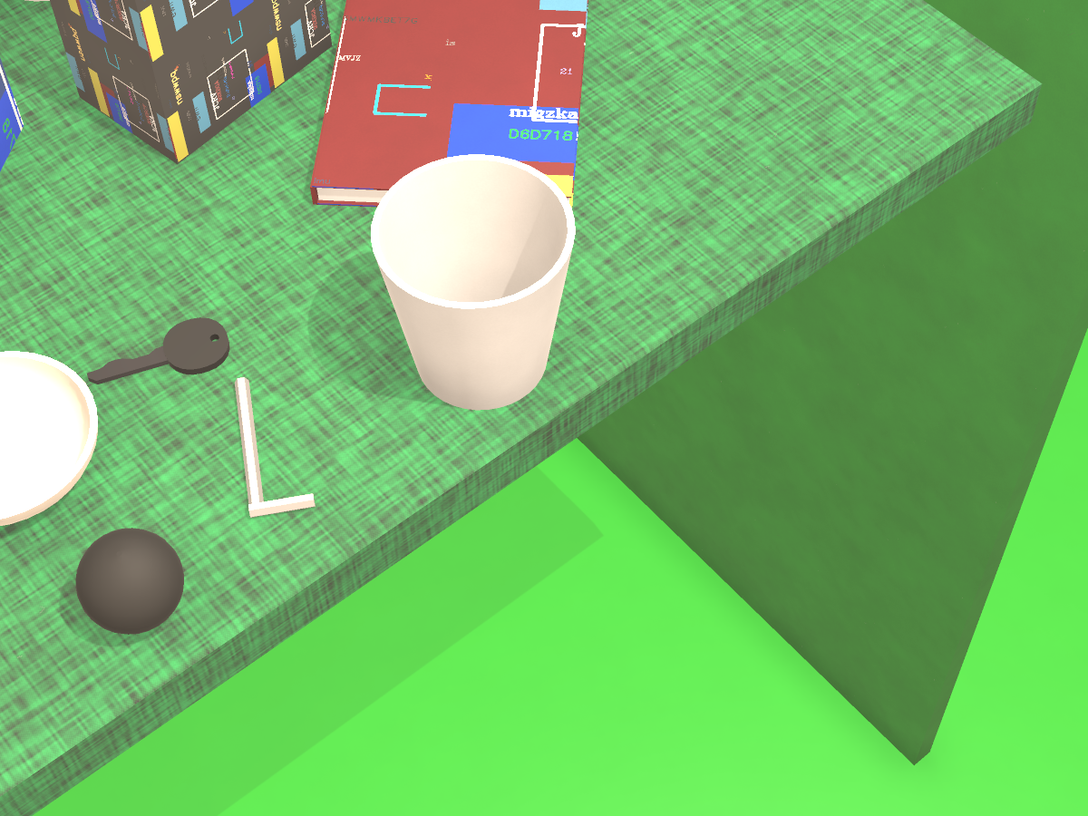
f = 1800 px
Depth estimate for the ball @ <130, 581>, please. Use centimeters. A rough figure will do. Spell it out.
sixty-six centimetres
Need depth of the hex key @ <253, 461> from the camera. Use centimeters. A rough figure will do. Spell it out.
seventy-three centimetres
What depth would a depth sensor at the camera report for the cup @ <475, 257> in centimeters? A rough figure will do. Spell it out.
seventy-five centimetres
What depth would a depth sensor at the camera report for the spot at <760, 801> in centimeters? A rough figure will do. Spell it out.
one hundred fifty-nine centimetres
